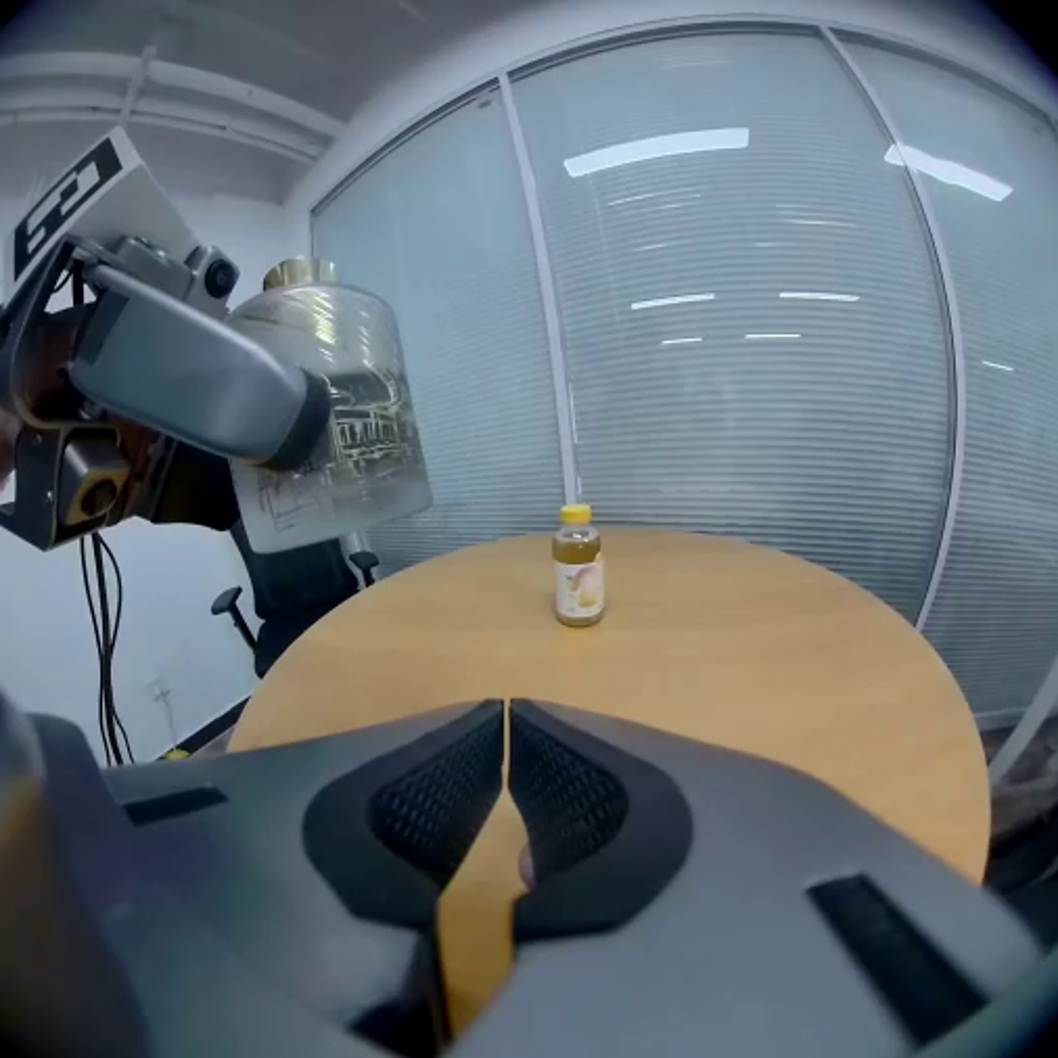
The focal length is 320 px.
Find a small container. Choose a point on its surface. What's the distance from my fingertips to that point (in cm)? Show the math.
Where the fingertips would meet: pixel (484, 688), depth ≈ 10.7 cm
Small container: pixel (576, 548), depth ≈ 40.6 cm
Ahead = object depth - fingertip depth = 40.6 - 10.7 = 29.9 cm
Right of the fingertips ≈ 10.1 cm
Down from the fingertips ≈ -4.2 cm
Straight-line distance = √(ahead² + right² + down²) = √(29.9² + 10.1² + (-4.2)²) = 31.8 cm
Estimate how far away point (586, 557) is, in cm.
40.4
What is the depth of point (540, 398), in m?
0.871
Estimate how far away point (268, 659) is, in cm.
91.0
